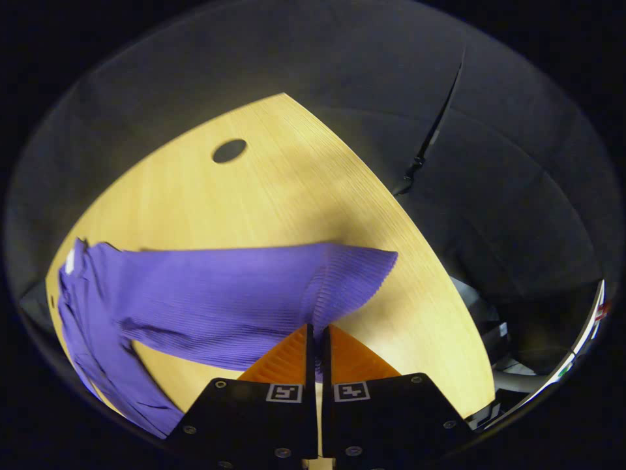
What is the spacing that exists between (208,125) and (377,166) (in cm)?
49.1

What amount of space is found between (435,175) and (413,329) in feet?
1.991

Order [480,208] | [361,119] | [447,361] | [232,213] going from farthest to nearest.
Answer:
[480,208] → [361,119] → [232,213] → [447,361]

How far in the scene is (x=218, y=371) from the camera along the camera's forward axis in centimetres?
14.2

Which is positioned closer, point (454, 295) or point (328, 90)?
point (454, 295)

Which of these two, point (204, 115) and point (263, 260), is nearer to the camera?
point (263, 260)

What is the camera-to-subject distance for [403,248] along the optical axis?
0.188 m

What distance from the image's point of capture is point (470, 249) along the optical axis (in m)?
0.628

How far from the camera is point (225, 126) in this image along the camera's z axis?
11.36 inches

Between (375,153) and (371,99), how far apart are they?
19.8 cm

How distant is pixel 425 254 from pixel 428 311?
62mm

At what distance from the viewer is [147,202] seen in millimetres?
223

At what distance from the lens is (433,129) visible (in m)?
0.434

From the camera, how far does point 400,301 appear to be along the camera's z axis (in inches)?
6.54

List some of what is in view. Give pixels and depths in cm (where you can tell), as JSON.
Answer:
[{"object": "pale wooden table", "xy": [283, 190], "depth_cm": 22.9}, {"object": "purple ribbed sleeve", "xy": [231, 294]}]

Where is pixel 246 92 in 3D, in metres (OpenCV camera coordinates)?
(-0.123, -0.301, 0.287)

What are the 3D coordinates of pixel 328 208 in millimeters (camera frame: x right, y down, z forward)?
(16, -31, 214)

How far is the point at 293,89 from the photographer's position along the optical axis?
0.307 meters
